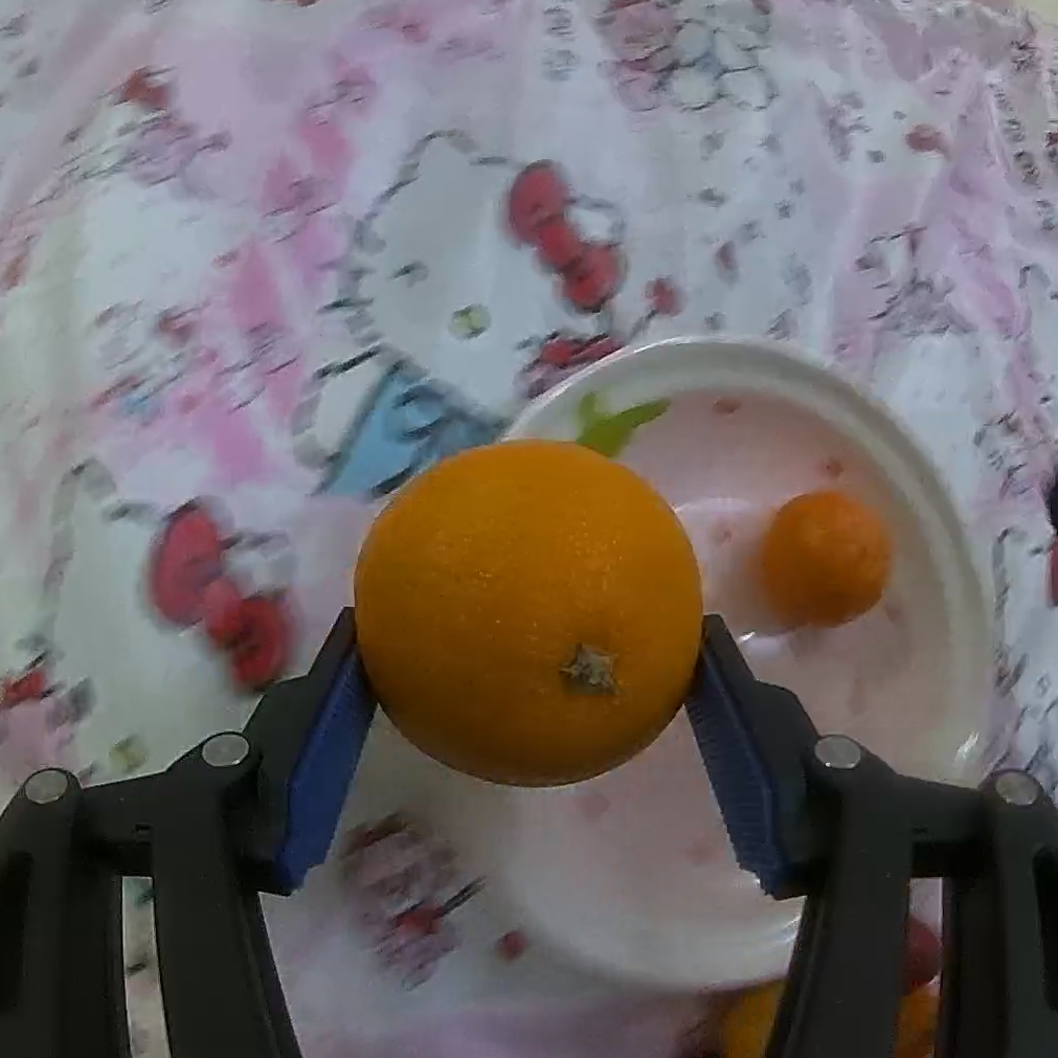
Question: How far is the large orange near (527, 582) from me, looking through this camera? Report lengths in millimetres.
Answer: 90 millimetres

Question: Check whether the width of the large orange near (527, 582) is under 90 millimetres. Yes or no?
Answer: yes

